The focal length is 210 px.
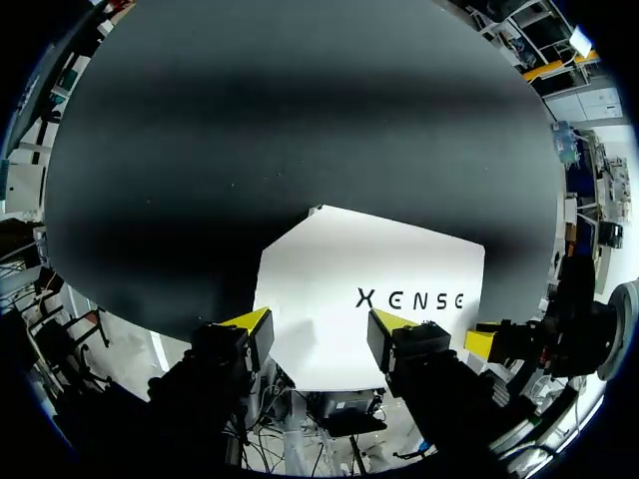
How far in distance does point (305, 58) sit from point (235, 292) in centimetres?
26.4

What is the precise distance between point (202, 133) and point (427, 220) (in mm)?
257

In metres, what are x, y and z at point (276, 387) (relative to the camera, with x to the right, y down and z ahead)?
(-0.230, 0.782, 0.851)

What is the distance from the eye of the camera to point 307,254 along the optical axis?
15.8 cm

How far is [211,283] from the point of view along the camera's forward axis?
0.19 meters

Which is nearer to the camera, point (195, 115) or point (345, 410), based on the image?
point (195, 115)

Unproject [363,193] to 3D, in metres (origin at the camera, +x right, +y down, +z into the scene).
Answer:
(0.042, -0.041, 0.201)

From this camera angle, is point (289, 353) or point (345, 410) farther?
point (345, 410)

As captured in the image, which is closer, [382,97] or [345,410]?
[382,97]

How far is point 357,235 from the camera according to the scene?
16.2 centimetres

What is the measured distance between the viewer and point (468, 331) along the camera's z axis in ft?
0.61

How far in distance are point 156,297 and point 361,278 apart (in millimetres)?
223

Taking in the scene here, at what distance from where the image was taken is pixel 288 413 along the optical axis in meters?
0.75

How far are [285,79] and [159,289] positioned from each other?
265 mm

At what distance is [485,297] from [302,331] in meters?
0.30

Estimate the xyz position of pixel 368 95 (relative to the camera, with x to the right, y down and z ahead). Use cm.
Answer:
(5.2, -15.3, 19.1)

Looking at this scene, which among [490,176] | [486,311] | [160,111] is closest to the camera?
[160,111]

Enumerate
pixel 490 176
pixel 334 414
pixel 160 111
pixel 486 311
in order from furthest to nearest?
pixel 334 414, pixel 486 311, pixel 490 176, pixel 160 111

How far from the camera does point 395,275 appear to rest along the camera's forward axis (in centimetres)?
16.9

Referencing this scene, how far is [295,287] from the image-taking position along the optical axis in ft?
0.52

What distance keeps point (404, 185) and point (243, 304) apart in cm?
20.8

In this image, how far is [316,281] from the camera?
159mm

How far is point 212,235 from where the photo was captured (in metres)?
0.18
